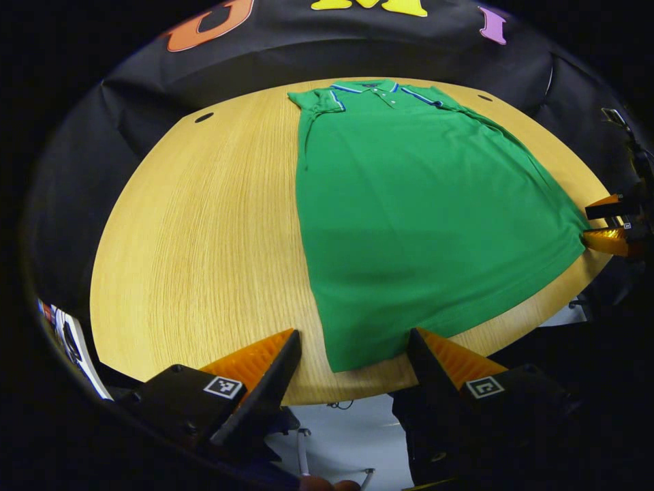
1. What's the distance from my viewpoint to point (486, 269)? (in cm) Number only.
13.8
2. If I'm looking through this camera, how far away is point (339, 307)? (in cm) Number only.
14.2
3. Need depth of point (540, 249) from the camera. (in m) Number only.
0.136
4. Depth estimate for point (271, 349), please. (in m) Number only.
0.114
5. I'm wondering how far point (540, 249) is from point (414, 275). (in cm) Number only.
14.6
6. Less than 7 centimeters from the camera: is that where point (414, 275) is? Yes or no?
No
